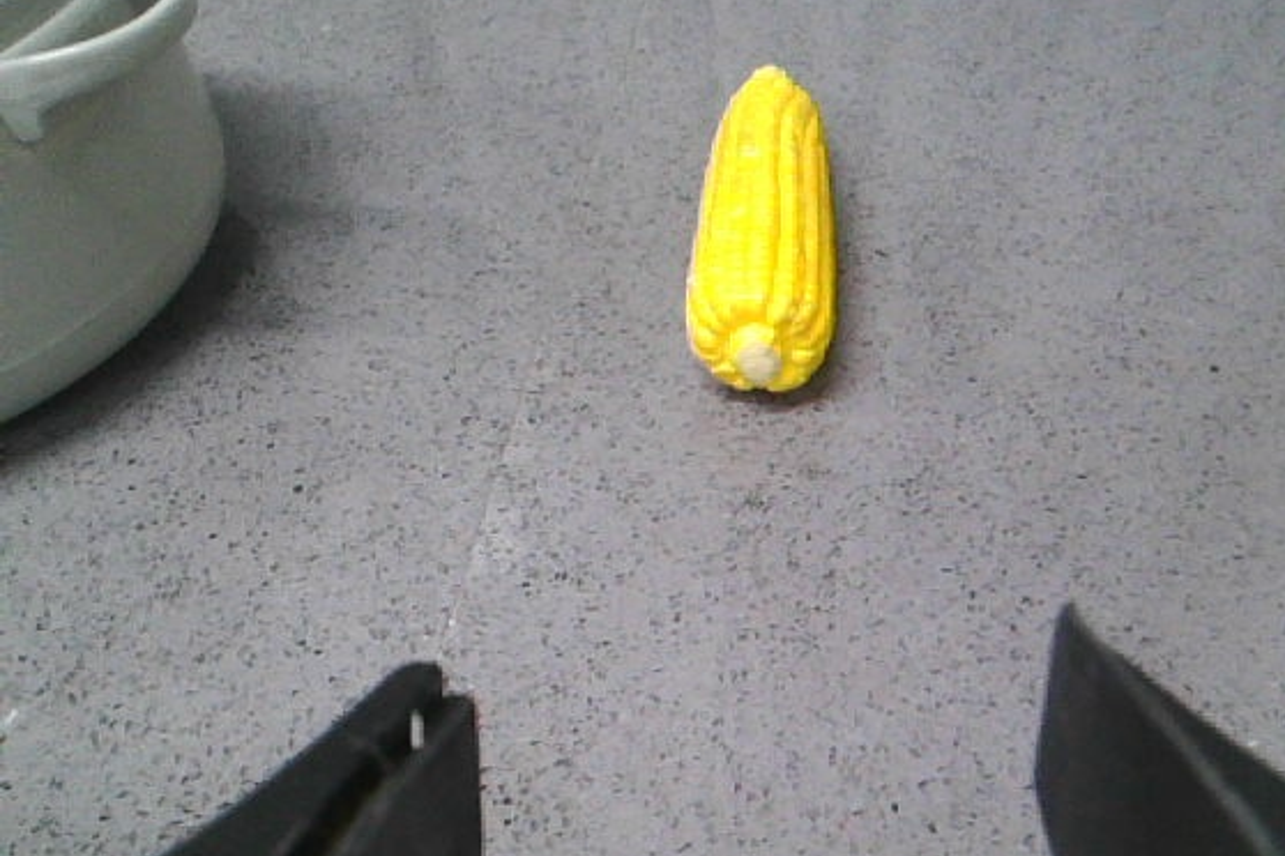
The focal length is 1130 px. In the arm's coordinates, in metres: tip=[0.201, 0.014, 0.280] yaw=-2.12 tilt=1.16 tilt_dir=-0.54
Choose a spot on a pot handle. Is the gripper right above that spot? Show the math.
Pot handle: pixel (81, 37)
Where the gripper would land: below the picture
Error right in the picture ≈ -0.192 m
Error up in the picture ≈ 0.256 m
Picture right, in the arm's axes = (cos(yaw), sin(yaw)) = (cos(-2.12), sin(-2.12)) = (-0.522, -0.853)
Picture up, in the arm's axes = (-sin(yaw), cos(yaw)) = (0.853, -0.522)
Move = error right × picture right + error up × picture up = -0.192 × (-0.522, -0.853) + 0.256 × (0.853, -0.522) = (0.319, 0.030) m
Goal = tip + move = (0.201, 0.014) + (0.319, 0.030) = (0.520, 0.044) m
Length of the move = √(0.319² + 0.030²) = 0.320 m
Lined up (within 0.02 m)? 0.320 ≥ 0.02, so no
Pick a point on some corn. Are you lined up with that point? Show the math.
Corn: pixel (765, 233)
Where the gripper would land: below the picture
Error right in the picture ≈ 0.003 m
Error up in the picture ≈ 0.250 m
Picture right, in the arm's axes = (cos(yaw), sin(yaw)) = (cos(-2.12), sin(-2.12)) = (-0.522, -0.853)
Picture up, in the arm's axes = (-sin(yaw), cos(yaw)) = (0.853, -0.522)
Move = error right × picture right + error up × picture up = 0.003 × (-0.522, -0.853) + 0.250 × (0.853, -0.522) = (0.212, -0.133) m
Goal = tip + move = (0.201, 0.014) + (0.212, -0.133) = (0.413, -0.119) m
Length of the move = √(0.212² + (-0.133)²) = 0.250 m
Lined up (within 0.02 m)? 0.250 ≥ 0.02, so no
